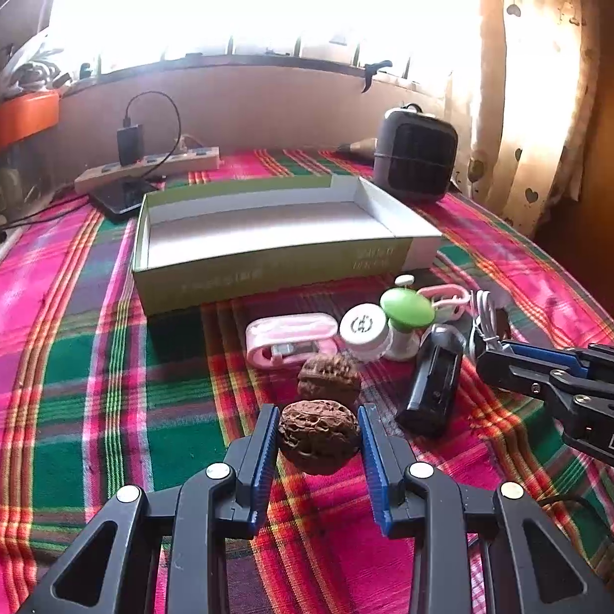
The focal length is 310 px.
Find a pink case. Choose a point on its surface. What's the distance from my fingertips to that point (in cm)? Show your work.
Where the fingertips would meet: at (318, 415), depth ≈ 13.1 cm
Pink case: at (291, 339), depth ≈ 15.3 cm
Forward = object depth − fingertip depth = 15.3 − 13.1 = 2.2 cm
Right of the fingertips ≈ -1.3 cm
Down from the fingertips ≈ -3.3 cm
Distance = √(forward² + right² + down²) = √(2.2² + (-1.3)² + (-3.3)²) = 4.2 cm
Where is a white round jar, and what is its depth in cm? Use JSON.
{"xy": [364, 328], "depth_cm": 16.6}
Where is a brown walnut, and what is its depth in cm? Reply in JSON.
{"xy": [319, 436], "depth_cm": 10.1}
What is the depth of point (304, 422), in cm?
10.4
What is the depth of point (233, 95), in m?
0.454
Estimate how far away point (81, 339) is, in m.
0.156
